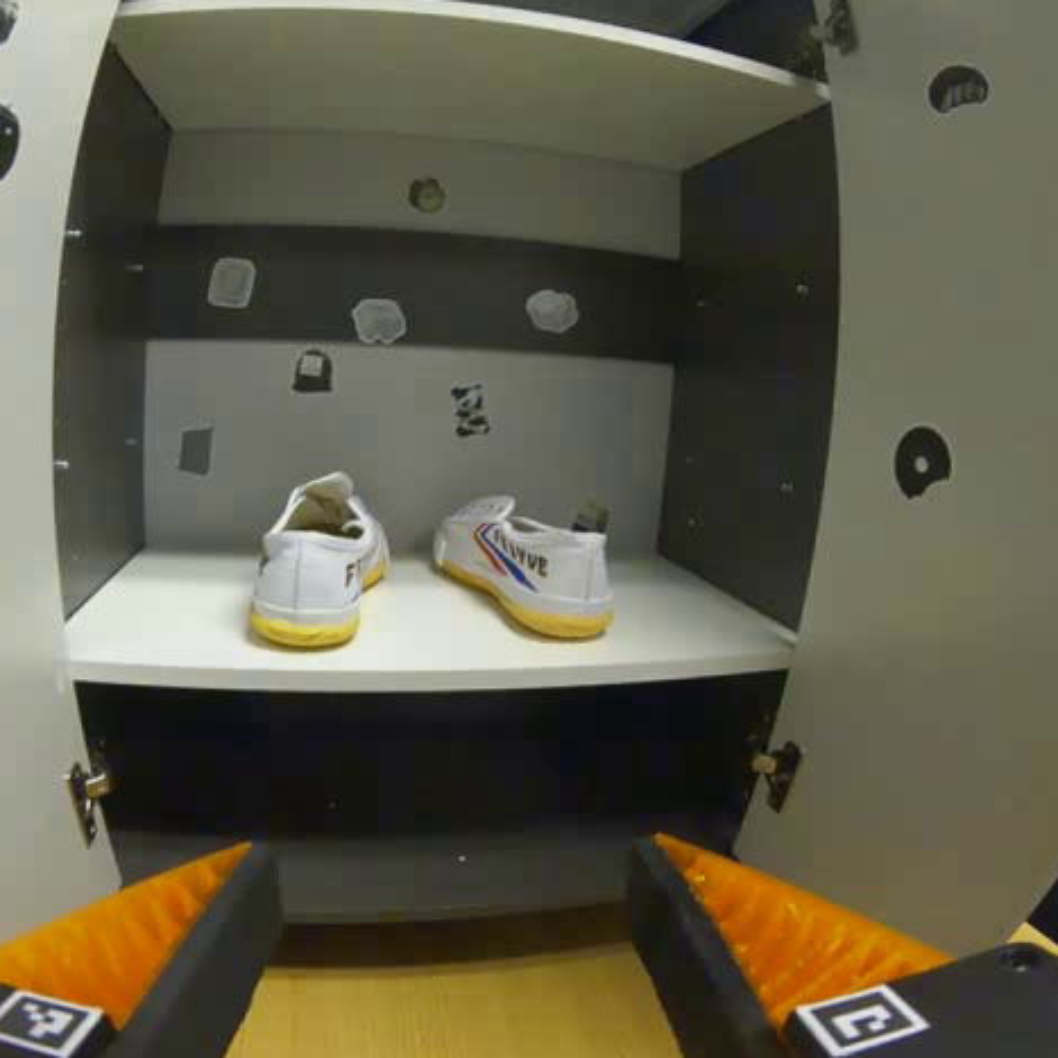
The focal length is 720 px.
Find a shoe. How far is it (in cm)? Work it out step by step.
Pixel: (325, 553)
Opposite edges: (266, 536), (366, 588)
Span in the image = √((366 − 266)² + (588 − 536)²) = 113 px
Physical span ≈ 6.9 cm
Distance = focal length × physical span ÷ span in the image = 720 × 6.9 ÷ 113 = 44.0 cm
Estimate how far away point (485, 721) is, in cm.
66.5
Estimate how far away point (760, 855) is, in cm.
42.1
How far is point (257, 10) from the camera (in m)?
0.344
